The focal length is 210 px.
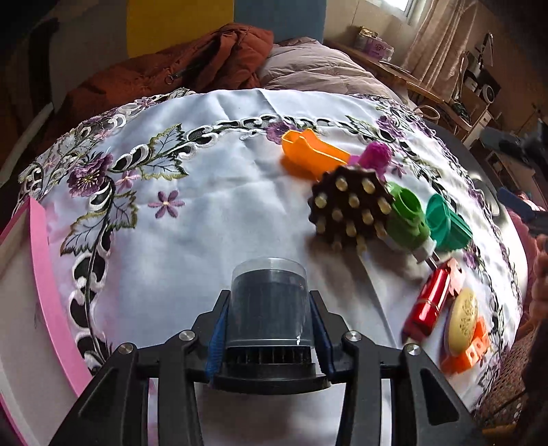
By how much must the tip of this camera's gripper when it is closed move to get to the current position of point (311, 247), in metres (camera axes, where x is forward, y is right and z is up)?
(0.023, 0.031, 0.029)

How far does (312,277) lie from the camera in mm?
143

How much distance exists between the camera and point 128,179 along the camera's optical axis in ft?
0.517

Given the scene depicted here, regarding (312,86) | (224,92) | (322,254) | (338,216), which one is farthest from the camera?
(312,86)

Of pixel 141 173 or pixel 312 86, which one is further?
pixel 312 86

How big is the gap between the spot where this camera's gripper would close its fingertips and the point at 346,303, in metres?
0.056

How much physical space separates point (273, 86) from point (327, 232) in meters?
0.426

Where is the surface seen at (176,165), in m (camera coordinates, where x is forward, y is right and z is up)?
(0.169, -0.084, 0.067)

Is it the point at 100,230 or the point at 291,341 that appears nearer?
the point at 291,341

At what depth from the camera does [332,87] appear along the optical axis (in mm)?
367

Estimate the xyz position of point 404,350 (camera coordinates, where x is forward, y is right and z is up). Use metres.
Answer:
(0.061, 0.053, -0.043)

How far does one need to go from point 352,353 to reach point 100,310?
16.0 centimetres

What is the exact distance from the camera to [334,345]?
0.230ft

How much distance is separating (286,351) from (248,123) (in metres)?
0.228

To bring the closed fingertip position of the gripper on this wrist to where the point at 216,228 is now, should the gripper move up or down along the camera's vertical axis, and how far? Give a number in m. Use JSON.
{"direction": "up", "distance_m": 0.043}

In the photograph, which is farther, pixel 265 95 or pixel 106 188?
pixel 265 95

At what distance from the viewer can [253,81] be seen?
396 mm

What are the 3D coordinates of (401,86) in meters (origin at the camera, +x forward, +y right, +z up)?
(0.567, 0.549, 0.632)

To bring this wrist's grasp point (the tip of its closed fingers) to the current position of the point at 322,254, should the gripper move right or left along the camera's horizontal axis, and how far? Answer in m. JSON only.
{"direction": "right", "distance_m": 0.040}

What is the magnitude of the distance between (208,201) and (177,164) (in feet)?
0.178

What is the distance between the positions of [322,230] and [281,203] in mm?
45

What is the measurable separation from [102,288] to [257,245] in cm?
12.4

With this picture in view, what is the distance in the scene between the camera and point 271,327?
7.7 cm

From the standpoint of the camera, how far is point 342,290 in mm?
142

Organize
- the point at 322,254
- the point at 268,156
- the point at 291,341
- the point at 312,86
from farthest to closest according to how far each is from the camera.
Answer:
1. the point at 312,86
2. the point at 268,156
3. the point at 322,254
4. the point at 291,341

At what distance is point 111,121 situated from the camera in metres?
0.193

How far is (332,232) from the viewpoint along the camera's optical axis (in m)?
0.141
